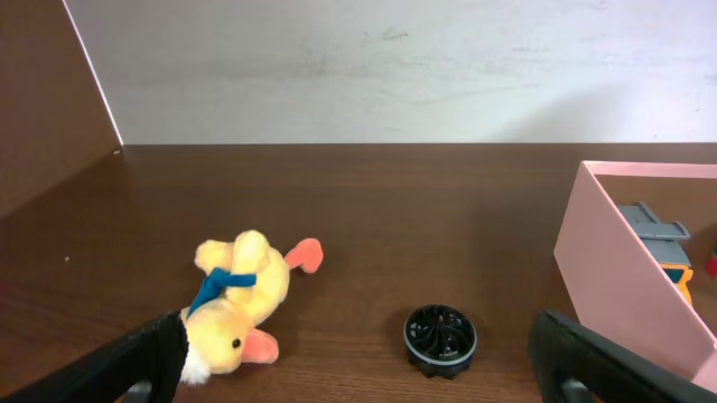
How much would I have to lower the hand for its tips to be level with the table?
16.9 cm.
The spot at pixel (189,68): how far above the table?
13.5 cm.
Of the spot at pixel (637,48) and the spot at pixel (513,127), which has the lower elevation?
The spot at pixel (513,127).
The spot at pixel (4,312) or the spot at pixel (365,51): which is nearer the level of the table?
The spot at pixel (4,312).
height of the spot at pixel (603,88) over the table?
8.8 cm.
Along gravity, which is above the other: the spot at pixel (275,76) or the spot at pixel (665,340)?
The spot at pixel (275,76).
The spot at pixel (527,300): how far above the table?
0.0 cm.
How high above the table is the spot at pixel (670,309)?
9.5 cm.
